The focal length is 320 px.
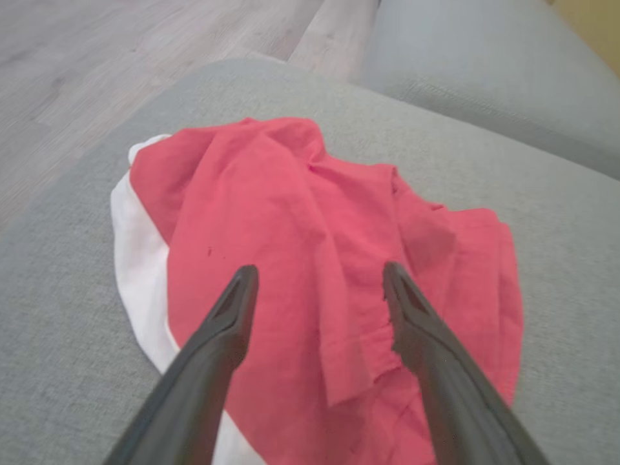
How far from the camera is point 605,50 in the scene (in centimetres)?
81.8

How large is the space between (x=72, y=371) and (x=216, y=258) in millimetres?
86

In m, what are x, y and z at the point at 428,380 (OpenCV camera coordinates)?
(0.027, 0.034, 0.069)

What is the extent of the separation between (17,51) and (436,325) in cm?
130.2

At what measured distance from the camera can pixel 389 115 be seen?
0.312 metres

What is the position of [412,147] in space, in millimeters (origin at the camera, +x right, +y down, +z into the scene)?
(91, -75, 280)

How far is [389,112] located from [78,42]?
1116mm

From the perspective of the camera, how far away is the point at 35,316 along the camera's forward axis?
15.5cm

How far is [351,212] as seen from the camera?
154mm

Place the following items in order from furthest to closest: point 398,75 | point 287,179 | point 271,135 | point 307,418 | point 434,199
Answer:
point 398,75, point 434,199, point 271,135, point 287,179, point 307,418

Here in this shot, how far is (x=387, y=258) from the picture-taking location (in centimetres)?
14.3

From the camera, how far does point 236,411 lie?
11.5 cm

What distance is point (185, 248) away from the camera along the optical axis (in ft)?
0.475

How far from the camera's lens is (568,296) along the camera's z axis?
200mm

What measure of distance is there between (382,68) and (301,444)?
0.618 metres

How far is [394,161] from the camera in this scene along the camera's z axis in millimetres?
259

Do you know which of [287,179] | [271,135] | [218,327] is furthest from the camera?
[271,135]

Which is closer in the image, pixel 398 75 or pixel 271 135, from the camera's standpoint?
pixel 271 135

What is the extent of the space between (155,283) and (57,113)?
87.3 cm

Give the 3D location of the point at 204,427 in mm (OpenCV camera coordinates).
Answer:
(-21, 39, 61)

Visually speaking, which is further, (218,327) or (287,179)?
(287,179)

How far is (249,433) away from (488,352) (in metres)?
0.116

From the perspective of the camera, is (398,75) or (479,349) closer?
(479,349)
